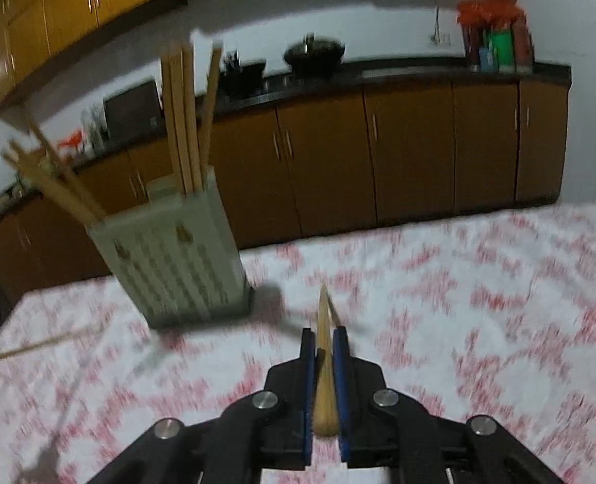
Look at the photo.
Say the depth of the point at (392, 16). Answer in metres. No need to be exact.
Maybe 1.50 metres.
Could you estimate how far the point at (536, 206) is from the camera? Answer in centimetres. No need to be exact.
The camera is 149 centimetres from the point at (536, 206).
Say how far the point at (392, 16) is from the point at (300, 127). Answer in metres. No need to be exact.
Just about 1.03 metres.
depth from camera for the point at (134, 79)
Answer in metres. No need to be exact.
1.70 metres or so.
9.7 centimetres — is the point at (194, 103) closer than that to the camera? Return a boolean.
false
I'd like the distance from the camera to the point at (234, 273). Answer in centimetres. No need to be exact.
Its depth is about 31 centimetres.
